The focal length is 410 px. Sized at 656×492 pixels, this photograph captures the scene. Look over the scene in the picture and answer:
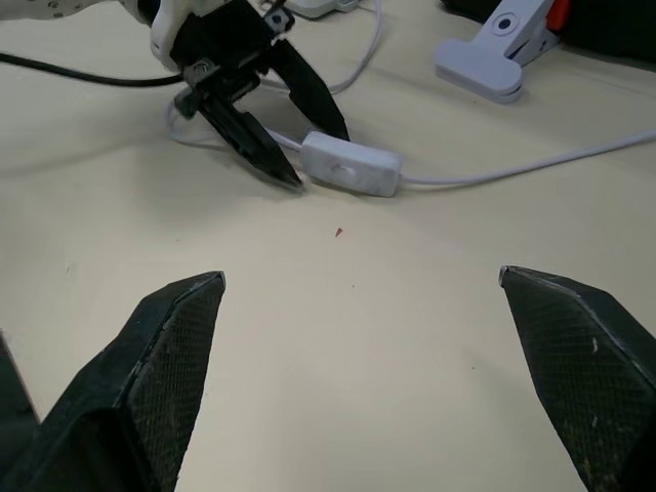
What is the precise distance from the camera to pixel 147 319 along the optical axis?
0.071 m

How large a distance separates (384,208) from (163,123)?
19.2 cm

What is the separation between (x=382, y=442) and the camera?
5.88 inches

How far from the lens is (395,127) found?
0.291m

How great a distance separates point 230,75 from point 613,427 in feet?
0.814

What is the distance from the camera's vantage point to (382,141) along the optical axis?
0.281 m

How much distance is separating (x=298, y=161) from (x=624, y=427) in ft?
0.783

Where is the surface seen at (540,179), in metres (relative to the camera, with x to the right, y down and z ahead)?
(0.133, -0.040, 0.246)

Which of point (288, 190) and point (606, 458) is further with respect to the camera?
point (288, 190)

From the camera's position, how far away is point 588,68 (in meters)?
0.323

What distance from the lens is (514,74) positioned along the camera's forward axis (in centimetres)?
29.7

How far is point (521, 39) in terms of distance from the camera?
312 mm

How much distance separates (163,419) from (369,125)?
26.3 centimetres

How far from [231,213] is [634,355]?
22.0cm

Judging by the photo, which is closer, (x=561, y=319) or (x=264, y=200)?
(x=561, y=319)

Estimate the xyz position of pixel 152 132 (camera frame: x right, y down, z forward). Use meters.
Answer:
(-0.131, -0.087, 0.309)

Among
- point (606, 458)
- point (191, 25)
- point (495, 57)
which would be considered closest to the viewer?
point (606, 458)

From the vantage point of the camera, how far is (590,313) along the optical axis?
0.227 ft

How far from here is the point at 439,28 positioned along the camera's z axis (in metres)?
0.382

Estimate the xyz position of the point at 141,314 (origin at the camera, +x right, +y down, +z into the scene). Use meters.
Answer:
(-0.033, 0.012, 0.072)

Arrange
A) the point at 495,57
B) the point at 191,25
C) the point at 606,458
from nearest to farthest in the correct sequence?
1. the point at 606,458
2. the point at 191,25
3. the point at 495,57

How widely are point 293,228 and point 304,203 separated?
0.066ft
